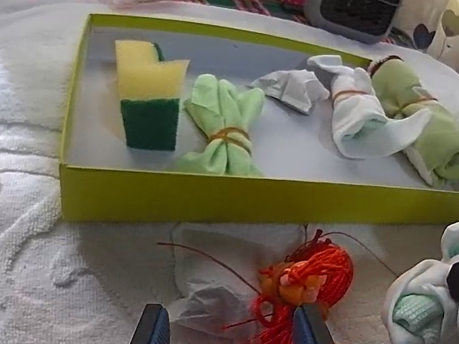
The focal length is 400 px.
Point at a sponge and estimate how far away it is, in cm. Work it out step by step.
Location: (149, 83)
Edge pixels: (117, 92), (180, 99)
Size in the image = sqrt((180 - 117)^2 + (99 - 92)^2) = 63 px
Real size ≈ 3.0 cm
Distance = focal length * real size / size in the image = 400 * 3.0 / 63 = 19.0 cm
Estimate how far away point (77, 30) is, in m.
0.273
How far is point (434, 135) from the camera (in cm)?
24.3
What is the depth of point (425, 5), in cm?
52.5
